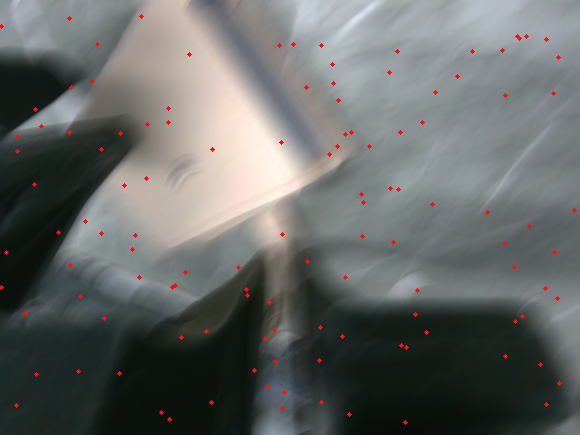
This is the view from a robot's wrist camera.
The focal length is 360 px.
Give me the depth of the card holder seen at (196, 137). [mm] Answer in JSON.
{"result_mm": 122}
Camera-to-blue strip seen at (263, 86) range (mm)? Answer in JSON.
{"result_mm": 109}
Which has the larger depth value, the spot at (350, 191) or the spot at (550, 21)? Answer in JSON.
{"result": "spot at (350, 191)"}
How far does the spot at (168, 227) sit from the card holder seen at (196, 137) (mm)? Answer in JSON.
{"result_mm": 57}
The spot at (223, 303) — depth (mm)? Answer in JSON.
{"result_mm": 88}
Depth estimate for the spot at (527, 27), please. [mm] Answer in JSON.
{"result_mm": 85}
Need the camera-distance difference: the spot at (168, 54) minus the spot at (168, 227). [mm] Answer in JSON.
{"result_mm": -54}
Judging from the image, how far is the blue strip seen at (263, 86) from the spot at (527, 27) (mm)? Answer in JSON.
{"result_mm": 71}
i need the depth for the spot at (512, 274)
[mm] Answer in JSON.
{"result_mm": 125}
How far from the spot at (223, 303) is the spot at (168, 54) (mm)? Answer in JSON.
{"result_mm": 77}
